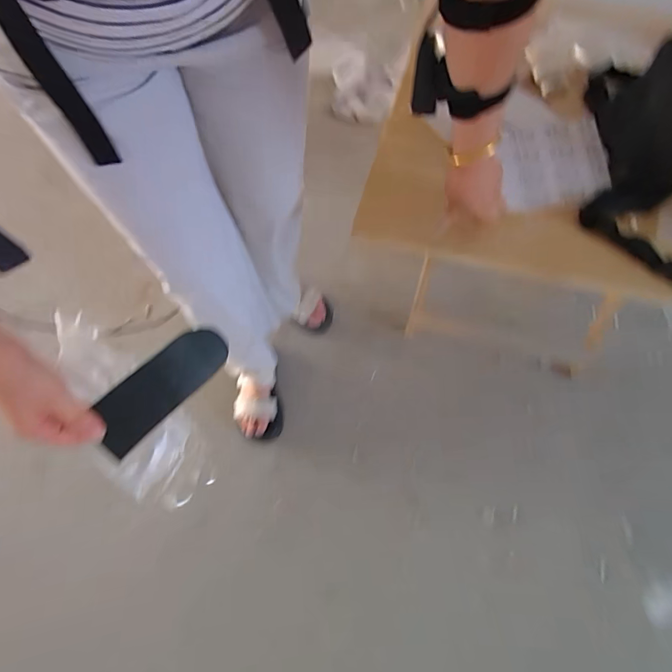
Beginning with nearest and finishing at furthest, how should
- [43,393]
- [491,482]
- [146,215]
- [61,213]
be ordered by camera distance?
[43,393], [146,215], [491,482], [61,213]

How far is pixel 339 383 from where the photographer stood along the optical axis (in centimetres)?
111.6

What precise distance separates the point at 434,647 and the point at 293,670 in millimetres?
288

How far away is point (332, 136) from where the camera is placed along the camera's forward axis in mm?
1568

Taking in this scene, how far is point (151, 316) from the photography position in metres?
1.128

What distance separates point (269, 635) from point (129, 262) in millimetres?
1163

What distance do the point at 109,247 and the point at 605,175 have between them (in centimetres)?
136.6

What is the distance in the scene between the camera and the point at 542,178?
25.39 inches

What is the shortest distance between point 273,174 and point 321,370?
2.043 ft

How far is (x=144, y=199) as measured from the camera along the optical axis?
588 millimetres

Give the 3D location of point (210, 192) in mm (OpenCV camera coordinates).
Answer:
(-213, -244, 658)

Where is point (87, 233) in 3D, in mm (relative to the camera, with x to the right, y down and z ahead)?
(-789, -327, 1236)

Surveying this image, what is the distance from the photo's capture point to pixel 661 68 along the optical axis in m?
0.681

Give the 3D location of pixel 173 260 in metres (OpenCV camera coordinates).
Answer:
(-0.266, -0.124, 0.636)

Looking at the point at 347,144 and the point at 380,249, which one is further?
the point at 347,144

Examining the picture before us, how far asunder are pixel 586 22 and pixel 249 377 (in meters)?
1.087

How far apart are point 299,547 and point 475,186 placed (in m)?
0.832

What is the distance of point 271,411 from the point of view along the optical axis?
0.947 meters

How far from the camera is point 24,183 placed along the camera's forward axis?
111.1 cm

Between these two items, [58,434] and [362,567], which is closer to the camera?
[58,434]

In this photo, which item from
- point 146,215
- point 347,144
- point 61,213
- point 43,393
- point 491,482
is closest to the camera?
point 43,393

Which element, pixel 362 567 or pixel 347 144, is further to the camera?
pixel 347 144

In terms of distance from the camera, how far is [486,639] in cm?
75.0
